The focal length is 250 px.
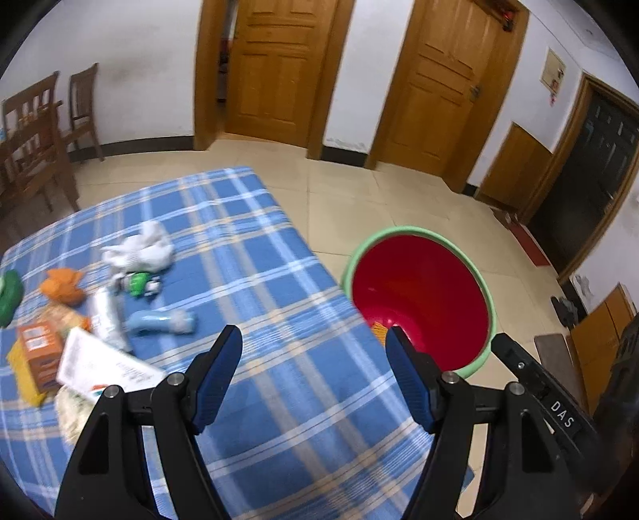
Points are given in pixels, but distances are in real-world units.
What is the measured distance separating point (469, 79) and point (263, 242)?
2.256 m

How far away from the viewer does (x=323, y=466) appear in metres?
0.138

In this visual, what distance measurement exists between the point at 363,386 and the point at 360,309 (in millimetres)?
331

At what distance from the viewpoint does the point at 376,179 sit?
1.696 metres

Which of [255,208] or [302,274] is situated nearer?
[302,274]

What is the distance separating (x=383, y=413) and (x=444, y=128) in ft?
7.451

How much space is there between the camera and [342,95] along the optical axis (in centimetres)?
135.2

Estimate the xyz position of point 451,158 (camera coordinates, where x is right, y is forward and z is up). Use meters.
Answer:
(1.261, 1.893, 0.990)

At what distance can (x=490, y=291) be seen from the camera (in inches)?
44.61

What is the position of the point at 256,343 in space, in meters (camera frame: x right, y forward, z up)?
(-0.052, 0.201, -0.068)

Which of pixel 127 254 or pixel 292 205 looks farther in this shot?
pixel 292 205

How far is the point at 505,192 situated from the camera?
72.83 inches

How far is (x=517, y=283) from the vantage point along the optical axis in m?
1.242

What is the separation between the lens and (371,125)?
5.016ft

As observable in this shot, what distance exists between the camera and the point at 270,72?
143.6cm

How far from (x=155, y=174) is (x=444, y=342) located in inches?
70.31

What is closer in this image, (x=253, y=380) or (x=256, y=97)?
(x=253, y=380)
